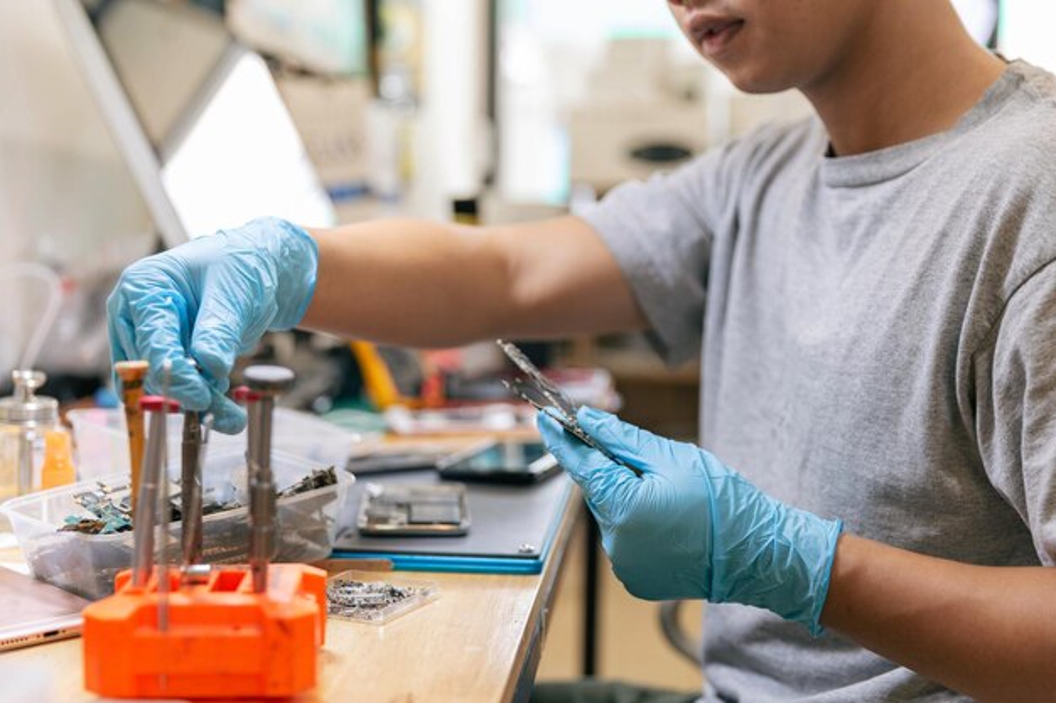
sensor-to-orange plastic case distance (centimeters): 80
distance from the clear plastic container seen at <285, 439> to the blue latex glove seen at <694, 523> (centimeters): 41
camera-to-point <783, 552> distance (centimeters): 96
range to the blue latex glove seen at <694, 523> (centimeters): 95
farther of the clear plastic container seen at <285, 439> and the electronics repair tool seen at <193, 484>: clear plastic container
